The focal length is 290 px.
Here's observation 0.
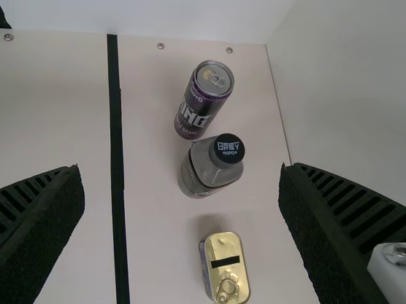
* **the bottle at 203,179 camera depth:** 36 centimetres
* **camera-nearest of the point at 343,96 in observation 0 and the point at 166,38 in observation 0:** the point at 343,96 in observation 0
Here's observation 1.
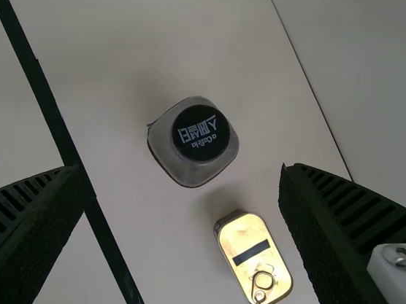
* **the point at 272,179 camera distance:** 36 centimetres
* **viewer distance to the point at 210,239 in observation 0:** 41 centimetres
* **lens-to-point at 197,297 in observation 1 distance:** 34 centimetres
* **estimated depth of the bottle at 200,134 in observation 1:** 19 centimetres
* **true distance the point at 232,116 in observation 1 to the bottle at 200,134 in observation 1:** 18 centimetres
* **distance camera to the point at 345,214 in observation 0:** 8 centimetres
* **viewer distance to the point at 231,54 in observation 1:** 37 centimetres
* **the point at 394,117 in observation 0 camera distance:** 34 centimetres
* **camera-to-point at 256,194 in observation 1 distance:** 36 centimetres
